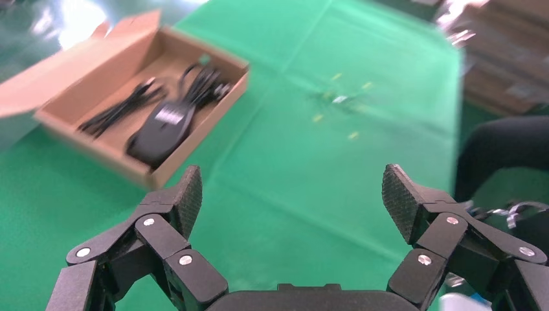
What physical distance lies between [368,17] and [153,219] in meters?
0.59

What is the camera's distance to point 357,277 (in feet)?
1.09

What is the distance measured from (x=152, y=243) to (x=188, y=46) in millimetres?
406

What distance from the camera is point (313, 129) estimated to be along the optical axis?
1.383ft

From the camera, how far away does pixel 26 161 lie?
0.34 m

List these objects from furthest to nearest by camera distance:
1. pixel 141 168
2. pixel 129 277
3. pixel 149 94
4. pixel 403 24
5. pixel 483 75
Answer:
pixel 483 75 > pixel 403 24 > pixel 149 94 > pixel 141 168 > pixel 129 277

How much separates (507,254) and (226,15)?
0.55 meters

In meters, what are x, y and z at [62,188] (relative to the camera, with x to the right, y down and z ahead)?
(-0.244, 0.039, 0.330)

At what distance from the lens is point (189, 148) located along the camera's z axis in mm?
364

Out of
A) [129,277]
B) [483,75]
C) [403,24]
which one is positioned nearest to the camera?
[129,277]

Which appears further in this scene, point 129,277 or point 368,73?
point 368,73

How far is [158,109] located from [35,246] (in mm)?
195

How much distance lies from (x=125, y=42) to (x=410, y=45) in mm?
497

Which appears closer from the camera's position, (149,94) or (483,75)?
(149,94)

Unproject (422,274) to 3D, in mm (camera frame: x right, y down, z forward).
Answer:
(43, 34, 80)

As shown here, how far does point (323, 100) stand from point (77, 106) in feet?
1.16

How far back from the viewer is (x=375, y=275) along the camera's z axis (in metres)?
0.33

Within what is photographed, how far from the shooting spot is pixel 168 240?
0.09 metres

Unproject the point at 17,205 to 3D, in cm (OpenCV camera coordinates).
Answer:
(-28.0, 5.5, 31.6)

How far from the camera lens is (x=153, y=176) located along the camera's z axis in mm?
315

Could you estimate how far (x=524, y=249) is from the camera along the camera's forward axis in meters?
0.09

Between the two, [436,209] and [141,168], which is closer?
[436,209]

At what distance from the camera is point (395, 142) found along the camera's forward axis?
1.388 ft
